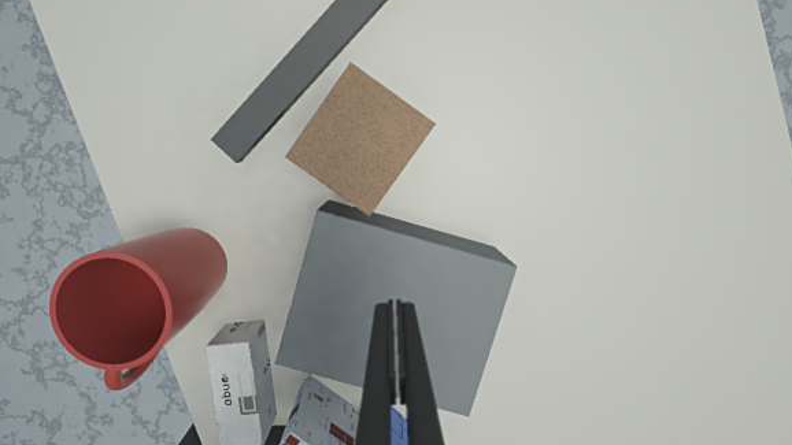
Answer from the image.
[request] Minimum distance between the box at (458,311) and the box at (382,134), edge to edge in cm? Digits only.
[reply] 1.1
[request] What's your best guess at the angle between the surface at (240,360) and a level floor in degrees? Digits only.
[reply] 0
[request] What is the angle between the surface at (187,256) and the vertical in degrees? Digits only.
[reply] 2
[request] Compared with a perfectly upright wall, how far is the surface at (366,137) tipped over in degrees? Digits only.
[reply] 90
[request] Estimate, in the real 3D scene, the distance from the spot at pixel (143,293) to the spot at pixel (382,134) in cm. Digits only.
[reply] 24.1
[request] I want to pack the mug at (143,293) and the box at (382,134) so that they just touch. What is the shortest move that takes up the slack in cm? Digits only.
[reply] 10.6
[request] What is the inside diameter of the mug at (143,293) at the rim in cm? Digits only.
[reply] 6.8
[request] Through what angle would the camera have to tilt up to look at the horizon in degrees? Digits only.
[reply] 79
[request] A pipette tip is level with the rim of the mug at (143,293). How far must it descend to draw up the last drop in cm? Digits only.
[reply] 9.5
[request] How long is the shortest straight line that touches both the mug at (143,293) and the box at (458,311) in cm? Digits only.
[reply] 6.3
